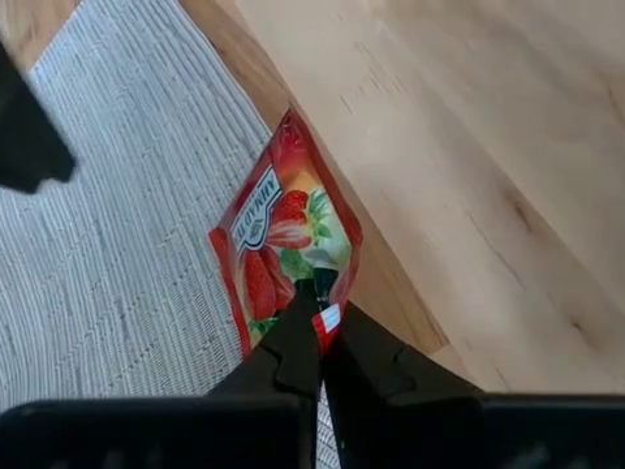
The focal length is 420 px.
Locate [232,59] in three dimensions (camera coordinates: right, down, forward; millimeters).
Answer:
(-41, -89, 212)

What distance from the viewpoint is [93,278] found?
0.729 ft

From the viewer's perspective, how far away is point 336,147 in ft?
0.57

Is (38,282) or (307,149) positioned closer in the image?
(307,149)

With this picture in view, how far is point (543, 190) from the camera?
5.42 inches

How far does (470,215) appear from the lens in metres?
0.15

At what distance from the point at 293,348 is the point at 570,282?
9.7 cm

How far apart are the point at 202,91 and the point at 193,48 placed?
0.03m

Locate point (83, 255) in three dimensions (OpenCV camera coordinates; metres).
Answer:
(-0.131, 0.012, 0.230)

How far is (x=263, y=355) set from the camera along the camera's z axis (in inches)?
2.74

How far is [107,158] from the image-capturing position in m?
0.24

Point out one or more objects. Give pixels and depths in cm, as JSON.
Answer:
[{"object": "red tea sachet", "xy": [283, 248], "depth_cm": 12.6}]

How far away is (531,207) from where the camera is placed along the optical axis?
0.453ft

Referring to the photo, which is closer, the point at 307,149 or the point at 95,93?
the point at 307,149

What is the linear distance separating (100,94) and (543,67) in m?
0.24

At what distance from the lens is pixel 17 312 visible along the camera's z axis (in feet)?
0.81

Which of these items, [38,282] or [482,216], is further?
[38,282]

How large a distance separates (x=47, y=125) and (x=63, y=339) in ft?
0.43
